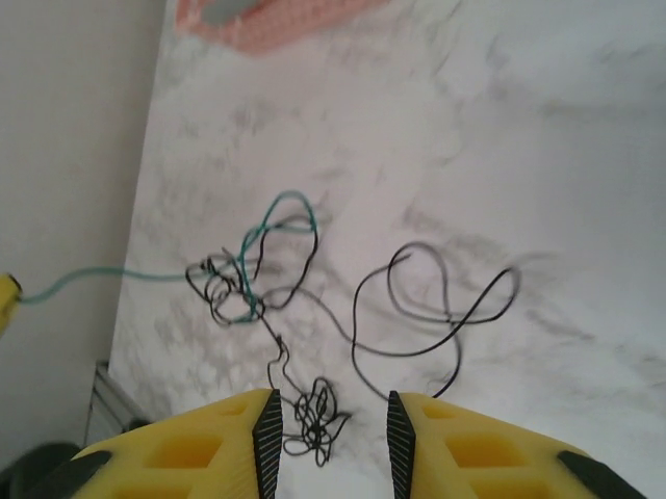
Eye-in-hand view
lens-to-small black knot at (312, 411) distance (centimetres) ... 29.9
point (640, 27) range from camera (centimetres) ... 18.0
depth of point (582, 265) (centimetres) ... 18.5
